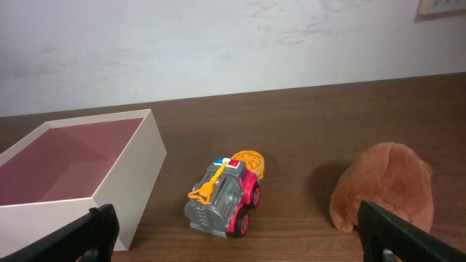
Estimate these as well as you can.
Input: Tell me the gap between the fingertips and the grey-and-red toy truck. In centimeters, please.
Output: The gap from the gripper tips to the grey-and-red toy truck is around 15.6 cm.
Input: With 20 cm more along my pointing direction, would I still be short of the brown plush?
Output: No.
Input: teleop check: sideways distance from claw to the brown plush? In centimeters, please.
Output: The arm's lateral step to align the jaws with the brown plush is 14.3 cm to the right.
